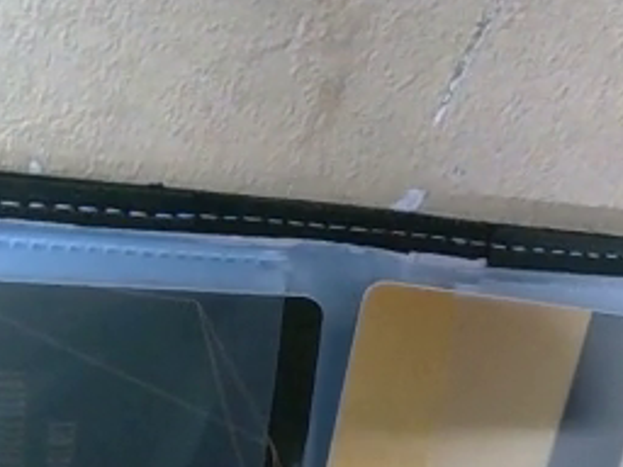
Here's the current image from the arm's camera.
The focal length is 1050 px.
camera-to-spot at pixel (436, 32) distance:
149 mm
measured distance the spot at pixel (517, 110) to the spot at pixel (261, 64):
37 mm
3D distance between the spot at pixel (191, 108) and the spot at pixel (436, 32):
35 mm
